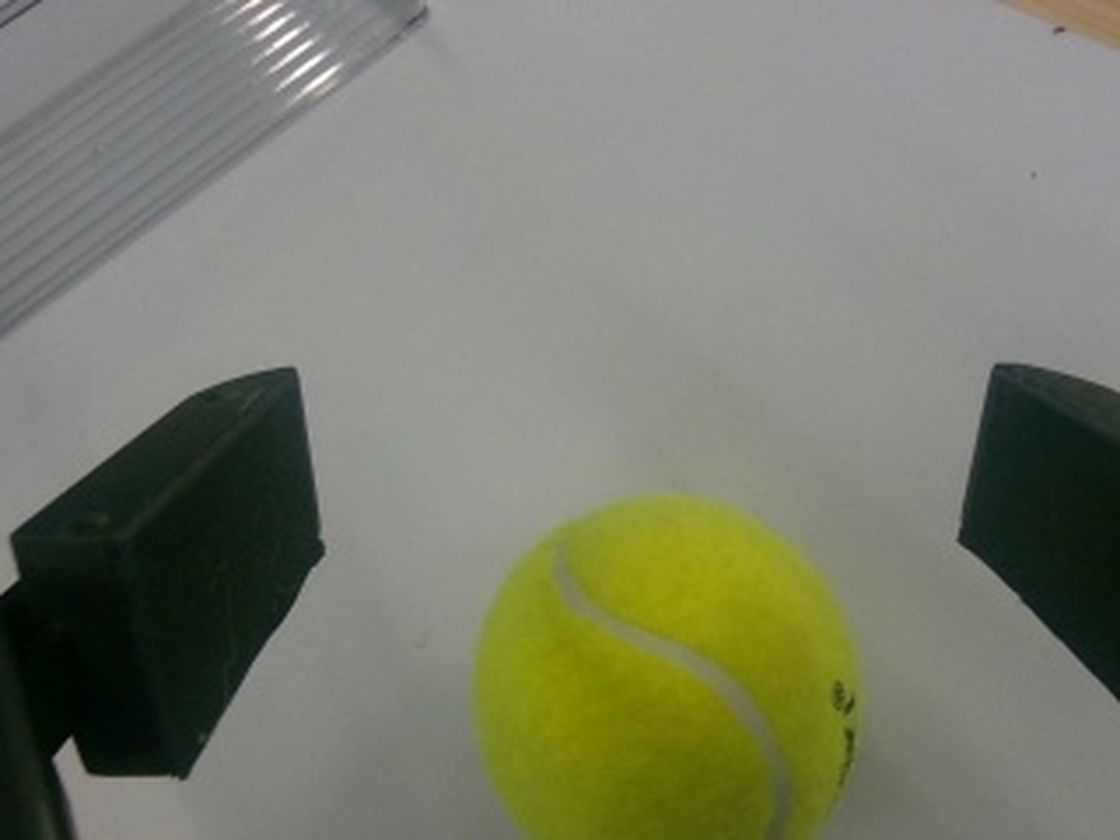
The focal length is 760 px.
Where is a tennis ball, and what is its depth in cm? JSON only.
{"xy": [666, 691], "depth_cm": 10.4}
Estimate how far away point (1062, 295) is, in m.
0.19
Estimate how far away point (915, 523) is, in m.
0.17
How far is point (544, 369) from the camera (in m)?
0.21
